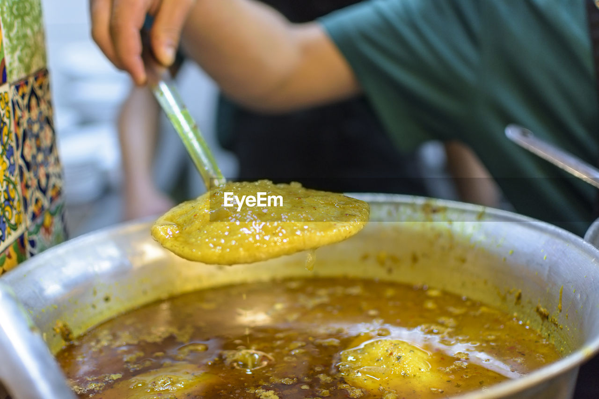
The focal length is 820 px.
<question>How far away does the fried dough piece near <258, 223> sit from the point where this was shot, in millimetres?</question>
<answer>581 millimetres</answer>
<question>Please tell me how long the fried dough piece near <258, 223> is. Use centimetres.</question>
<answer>15.8 centimetres</answer>
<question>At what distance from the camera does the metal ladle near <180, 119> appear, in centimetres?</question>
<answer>65.1 centimetres</answer>
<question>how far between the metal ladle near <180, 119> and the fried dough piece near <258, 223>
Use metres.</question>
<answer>0.126 metres</answer>
